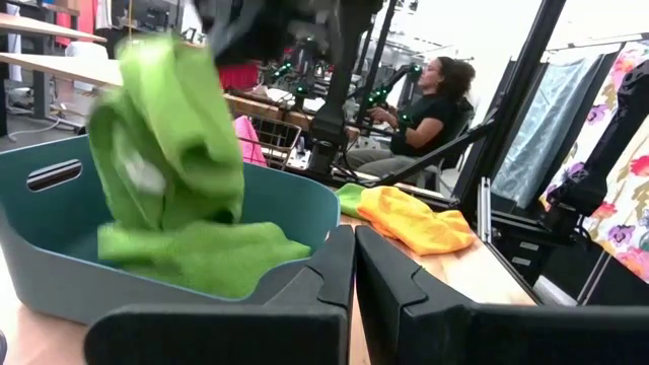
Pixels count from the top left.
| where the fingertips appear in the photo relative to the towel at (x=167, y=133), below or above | below |
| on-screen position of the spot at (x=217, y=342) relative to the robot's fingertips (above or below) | below |
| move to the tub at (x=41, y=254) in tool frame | 0.216 m to the left, 0.071 m down, 0.105 m forward |
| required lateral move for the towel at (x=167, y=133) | left |
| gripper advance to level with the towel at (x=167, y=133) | 0.125 m |
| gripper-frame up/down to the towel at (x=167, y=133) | 0.013 m up |
